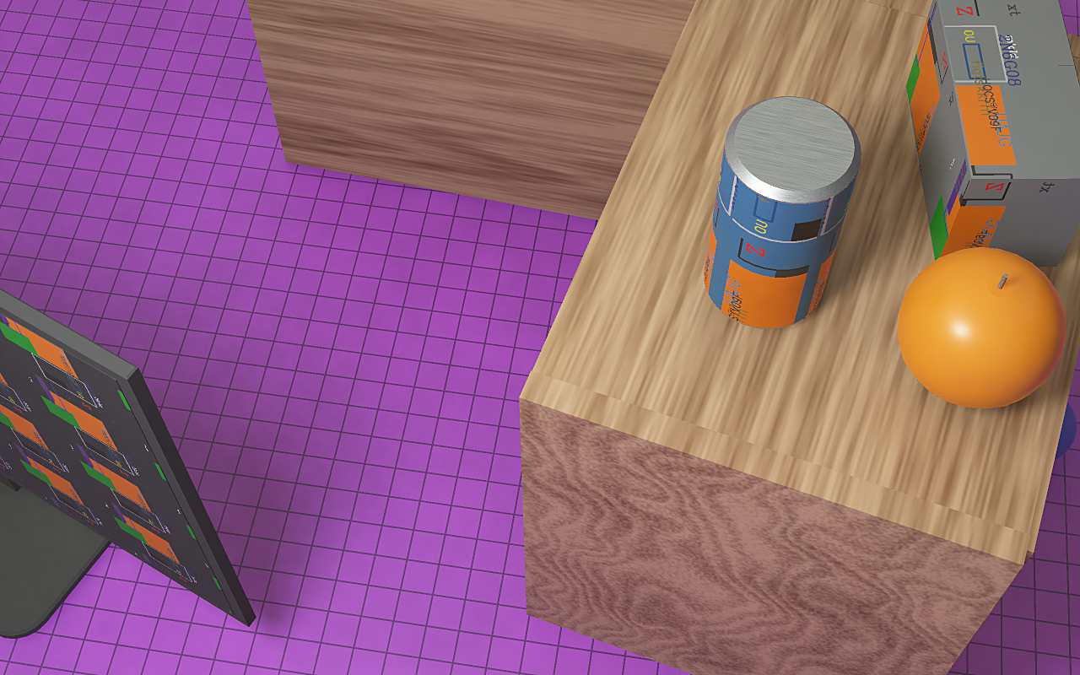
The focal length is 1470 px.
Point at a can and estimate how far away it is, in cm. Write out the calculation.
Position in the image: (779, 210)
Opposite edges: (715, 202), (842, 223)
Span in the image = √((842 − 715)² + (223 − 202)²) = 129 px
Actual span ≈ 6.3 cm
Distance from the camera = focal length × actual span ÷ span in the image = 1470 × 6.3 ÷ 129 = 71.8 cm
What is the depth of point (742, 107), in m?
0.882
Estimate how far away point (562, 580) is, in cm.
97.2
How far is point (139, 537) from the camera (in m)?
0.930
